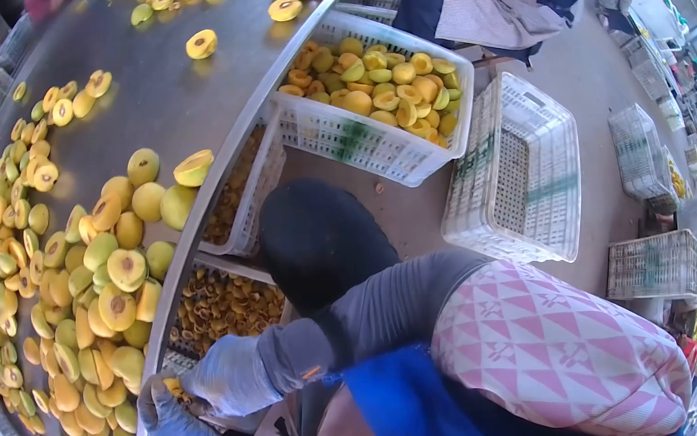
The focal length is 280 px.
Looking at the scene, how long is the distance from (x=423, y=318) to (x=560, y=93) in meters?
1.548

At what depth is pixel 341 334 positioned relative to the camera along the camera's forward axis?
27.0 cm

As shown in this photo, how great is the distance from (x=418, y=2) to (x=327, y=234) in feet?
2.044

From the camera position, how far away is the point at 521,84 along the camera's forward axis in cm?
68.9

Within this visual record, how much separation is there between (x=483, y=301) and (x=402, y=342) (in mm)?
115

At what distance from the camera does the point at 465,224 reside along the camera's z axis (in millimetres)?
711

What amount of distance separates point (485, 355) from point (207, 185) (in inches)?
14.64

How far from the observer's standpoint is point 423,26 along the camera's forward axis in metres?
0.599

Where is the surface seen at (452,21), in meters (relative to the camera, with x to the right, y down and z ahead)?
(0.265, -0.509, 0.560)

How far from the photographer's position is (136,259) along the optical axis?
1.055 feet

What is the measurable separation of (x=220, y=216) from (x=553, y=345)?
0.686 m

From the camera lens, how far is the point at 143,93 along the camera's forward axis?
0.417 m

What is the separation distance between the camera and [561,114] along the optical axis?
73.9 centimetres

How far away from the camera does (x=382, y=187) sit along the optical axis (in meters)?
0.856

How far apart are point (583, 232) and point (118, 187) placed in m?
1.602

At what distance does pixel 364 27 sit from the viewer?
66.5 cm

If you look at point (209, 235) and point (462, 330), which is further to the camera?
point (209, 235)

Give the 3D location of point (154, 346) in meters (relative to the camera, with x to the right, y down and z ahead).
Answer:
(-0.273, 0.177, 0.295)

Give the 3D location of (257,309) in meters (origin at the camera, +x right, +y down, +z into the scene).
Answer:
(-0.249, 0.249, 0.712)
